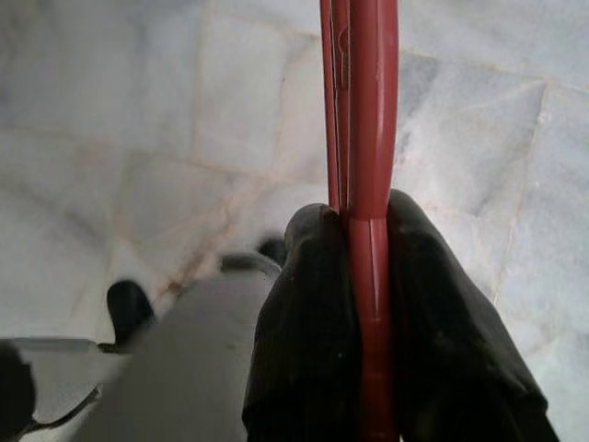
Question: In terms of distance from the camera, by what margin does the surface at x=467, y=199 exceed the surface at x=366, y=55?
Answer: 55.4 centimeters

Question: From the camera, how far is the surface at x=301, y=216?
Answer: 8.2 centimeters

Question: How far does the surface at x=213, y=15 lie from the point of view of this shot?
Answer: 60.9 centimeters

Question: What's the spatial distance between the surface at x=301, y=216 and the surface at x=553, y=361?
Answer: 73.8 centimeters

